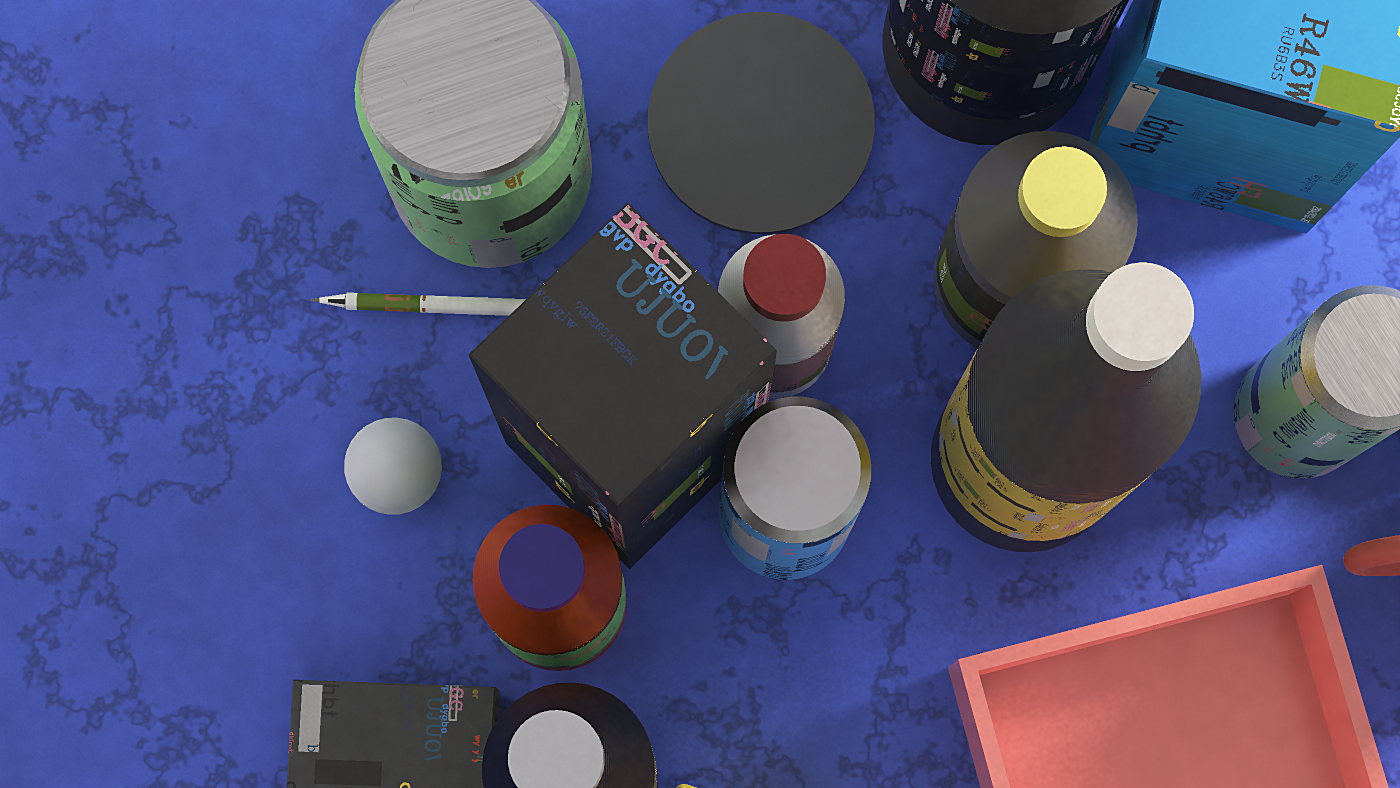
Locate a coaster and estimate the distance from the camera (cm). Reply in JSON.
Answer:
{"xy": [761, 122], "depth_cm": 115.1}

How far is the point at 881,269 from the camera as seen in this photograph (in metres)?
1.145

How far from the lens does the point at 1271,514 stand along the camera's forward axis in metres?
1.129

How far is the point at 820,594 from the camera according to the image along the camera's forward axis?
3.684 ft

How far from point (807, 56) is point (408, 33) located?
20.6 centimetres

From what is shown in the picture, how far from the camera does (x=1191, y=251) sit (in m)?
1.147

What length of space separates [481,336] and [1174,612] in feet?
0.979

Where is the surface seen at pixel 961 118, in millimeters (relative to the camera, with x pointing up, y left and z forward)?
(110, -105, 1123)

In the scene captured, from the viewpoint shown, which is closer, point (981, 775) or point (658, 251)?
point (658, 251)

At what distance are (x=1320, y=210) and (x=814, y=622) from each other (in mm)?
259

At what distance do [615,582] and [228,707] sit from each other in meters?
0.188

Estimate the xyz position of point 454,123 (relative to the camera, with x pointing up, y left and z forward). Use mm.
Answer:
(97, 88, 1010)

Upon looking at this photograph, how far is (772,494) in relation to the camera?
99.4cm

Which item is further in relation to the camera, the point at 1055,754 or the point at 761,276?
the point at 1055,754

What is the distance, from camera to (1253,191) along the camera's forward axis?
3.646 feet

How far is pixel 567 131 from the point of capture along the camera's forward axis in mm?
1028

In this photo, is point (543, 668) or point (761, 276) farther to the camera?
point (543, 668)

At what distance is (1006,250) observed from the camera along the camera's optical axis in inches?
40.27
